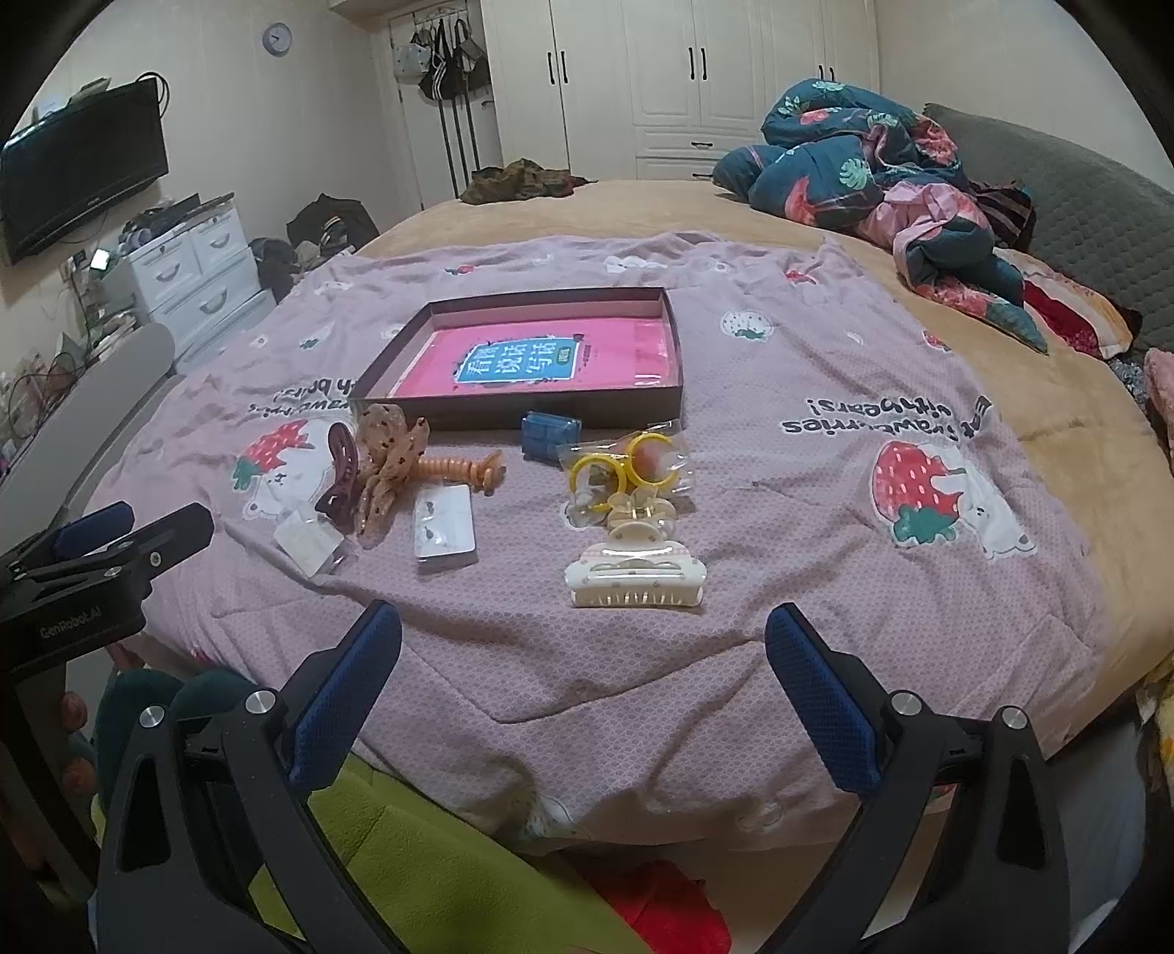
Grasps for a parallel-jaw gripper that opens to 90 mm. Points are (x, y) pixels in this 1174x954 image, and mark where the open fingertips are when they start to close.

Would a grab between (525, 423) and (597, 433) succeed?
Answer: No

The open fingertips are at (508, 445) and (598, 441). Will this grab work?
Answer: Yes

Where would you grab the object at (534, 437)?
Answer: [[504, 437], [606, 445]]

